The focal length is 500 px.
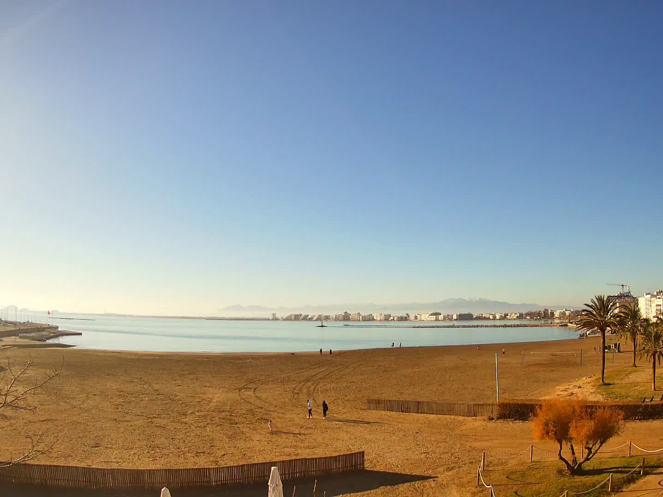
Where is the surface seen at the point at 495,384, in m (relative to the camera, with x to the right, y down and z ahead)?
(16.22, 13.48, 48.59)

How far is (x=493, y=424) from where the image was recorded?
30291 millimetres

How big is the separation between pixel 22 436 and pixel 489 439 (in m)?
26.4

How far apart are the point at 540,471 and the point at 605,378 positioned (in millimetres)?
30402

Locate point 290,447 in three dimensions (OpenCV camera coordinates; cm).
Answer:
(-216, 1079, 2742)

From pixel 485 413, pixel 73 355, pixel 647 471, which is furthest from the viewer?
pixel 73 355

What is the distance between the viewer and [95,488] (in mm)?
21134

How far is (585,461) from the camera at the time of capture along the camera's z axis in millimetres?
19743

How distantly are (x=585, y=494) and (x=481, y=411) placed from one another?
52.8 feet

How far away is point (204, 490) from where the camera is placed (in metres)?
21.0

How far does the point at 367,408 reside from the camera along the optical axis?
125 feet

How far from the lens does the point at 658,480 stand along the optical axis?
17.3 metres

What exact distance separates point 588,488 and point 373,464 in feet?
32.3

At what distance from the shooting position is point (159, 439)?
29622 mm

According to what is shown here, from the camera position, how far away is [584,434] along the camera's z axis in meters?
18.4

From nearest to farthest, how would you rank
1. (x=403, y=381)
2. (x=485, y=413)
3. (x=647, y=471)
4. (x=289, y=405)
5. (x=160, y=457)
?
(x=647, y=471) → (x=160, y=457) → (x=485, y=413) → (x=289, y=405) → (x=403, y=381)

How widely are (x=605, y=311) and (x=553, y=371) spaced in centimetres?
1795

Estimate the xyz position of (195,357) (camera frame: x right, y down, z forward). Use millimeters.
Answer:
(-21205, 17228, 80689)

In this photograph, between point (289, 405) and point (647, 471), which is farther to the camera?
point (289, 405)

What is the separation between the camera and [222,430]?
104ft

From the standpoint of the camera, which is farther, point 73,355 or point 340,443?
point 73,355

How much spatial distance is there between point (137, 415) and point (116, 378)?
832 inches

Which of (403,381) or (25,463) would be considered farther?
(403,381)
